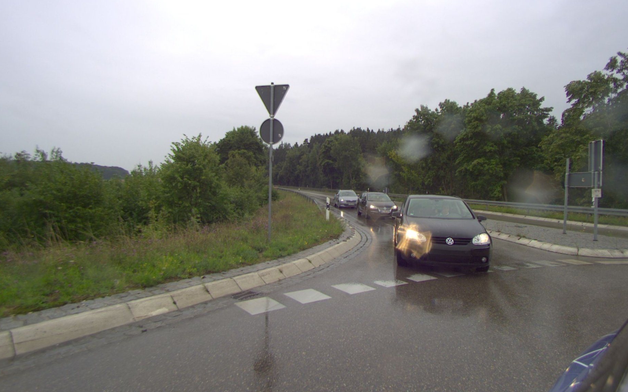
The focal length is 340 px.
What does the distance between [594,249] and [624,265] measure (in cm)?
147

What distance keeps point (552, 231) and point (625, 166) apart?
2080 cm

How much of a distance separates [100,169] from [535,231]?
14.8m

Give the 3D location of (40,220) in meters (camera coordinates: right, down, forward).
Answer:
(-8.32, 0.71, 10.28)

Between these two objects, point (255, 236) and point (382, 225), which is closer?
point (255, 236)

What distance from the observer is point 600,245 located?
896cm

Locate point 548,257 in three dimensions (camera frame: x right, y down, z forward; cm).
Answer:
(553, 140, 808)

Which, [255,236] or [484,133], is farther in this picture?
[484,133]

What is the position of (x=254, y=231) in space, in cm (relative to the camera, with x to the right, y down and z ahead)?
(-159, 91, 912)

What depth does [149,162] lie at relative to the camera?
1028 inches

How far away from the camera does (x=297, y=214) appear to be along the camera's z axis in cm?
1610

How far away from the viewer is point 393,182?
2337 inches

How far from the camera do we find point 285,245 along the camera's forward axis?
7418mm

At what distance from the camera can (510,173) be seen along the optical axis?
117ft

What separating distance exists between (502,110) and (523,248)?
29.5 meters

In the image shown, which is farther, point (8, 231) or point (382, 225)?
point (382, 225)

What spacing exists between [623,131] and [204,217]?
30812 mm

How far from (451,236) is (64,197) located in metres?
11.1

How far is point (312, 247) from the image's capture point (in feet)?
26.1

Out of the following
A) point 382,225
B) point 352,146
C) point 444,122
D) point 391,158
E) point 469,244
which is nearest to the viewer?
point 469,244

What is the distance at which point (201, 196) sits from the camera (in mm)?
16460

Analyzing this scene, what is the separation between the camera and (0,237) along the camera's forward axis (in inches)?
350

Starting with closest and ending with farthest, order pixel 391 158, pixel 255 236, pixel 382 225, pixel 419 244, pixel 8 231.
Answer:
1. pixel 419 244
2. pixel 255 236
3. pixel 8 231
4. pixel 382 225
5. pixel 391 158
